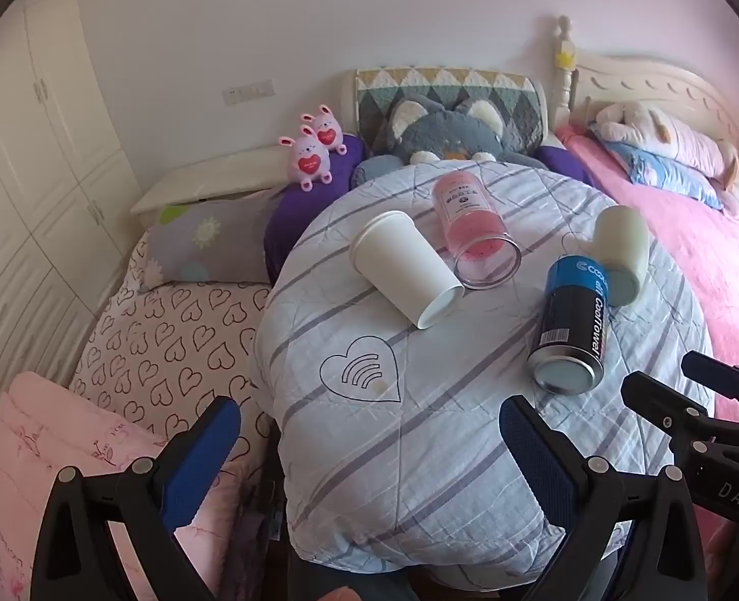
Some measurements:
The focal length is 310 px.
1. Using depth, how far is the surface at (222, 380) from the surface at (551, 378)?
Approx. 760 millimetres.
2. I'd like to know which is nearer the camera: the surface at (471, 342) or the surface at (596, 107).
The surface at (471, 342).
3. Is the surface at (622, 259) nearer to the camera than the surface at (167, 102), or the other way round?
The surface at (622, 259).
